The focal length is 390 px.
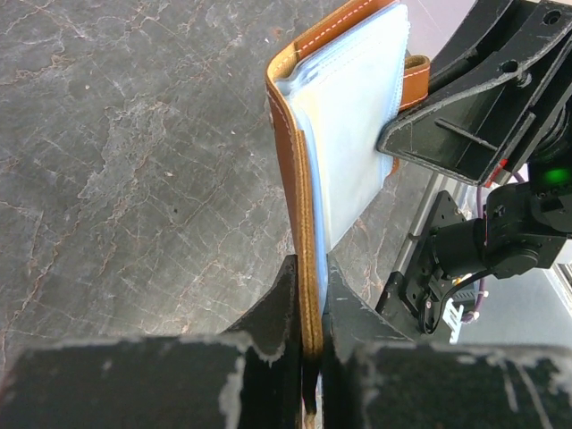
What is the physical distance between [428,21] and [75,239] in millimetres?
582

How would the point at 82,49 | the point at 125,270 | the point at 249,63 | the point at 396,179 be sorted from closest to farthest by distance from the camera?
the point at 125,270 < the point at 82,49 < the point at 249,63 < the point at 396,179

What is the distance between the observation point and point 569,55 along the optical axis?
0.636 feet

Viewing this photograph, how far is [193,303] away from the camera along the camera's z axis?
26.9 centimetres

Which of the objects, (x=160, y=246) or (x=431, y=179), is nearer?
(x=160, y=246)

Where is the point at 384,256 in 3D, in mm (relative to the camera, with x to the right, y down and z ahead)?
(108, 45, 412)

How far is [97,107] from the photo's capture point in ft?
0.872

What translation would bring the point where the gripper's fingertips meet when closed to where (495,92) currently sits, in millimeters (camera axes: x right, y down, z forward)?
(103, -85, 50)

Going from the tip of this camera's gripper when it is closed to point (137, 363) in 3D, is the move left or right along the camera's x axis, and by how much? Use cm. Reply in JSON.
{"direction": "left", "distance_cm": 2.3}

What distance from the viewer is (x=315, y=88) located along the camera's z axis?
12.8 cm

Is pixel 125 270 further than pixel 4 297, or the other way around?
pixel 125 270

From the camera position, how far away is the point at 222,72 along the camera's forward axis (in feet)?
1.123

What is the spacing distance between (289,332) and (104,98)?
25.0 cm

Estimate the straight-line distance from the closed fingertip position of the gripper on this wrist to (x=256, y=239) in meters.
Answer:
0.170

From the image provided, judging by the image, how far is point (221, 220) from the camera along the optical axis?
0.988 ft

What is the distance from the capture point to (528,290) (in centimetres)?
63.4

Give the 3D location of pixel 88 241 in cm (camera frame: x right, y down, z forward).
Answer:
(-11.8, 1.6, 24.0)

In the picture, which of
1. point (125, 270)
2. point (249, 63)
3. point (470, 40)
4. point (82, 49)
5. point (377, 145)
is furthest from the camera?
point (249, 63)

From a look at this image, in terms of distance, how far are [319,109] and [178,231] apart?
6.85 inches

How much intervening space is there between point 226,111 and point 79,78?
110 mm

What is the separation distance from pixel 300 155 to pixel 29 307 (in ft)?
0.631

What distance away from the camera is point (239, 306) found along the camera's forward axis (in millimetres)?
290

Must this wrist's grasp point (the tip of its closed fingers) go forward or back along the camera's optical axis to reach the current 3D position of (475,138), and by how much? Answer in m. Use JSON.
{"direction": "forward", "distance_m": 0.057}

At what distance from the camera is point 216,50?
0.344 meters

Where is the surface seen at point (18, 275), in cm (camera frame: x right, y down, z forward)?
(-14.1, 3.3, 21.5)

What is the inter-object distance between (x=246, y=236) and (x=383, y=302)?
0.562 feet

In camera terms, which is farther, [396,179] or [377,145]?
[396,179]
